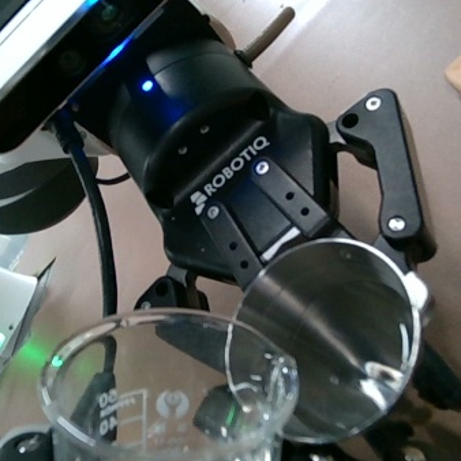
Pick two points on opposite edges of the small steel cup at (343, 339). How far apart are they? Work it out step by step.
Physical span ≈ 5.0 cm
Opposite edges: (303, 243), (377, 420)
Apparent span = √((377 - 303)² + (420 - 243)²) = 192 px
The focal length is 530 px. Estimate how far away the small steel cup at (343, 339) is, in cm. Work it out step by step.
Distance from the camera = focal length × physical span / apparent span = 530 × 5.0 / 192 = 13.8 cm
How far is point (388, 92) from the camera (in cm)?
18.2
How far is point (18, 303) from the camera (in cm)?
86.3
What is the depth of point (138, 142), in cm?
19.4
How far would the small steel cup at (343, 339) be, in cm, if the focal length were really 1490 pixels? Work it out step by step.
Distance from the camera = focal length × physical span / apparent span = 1490 × 5.0 / 192 = 38.8 cm
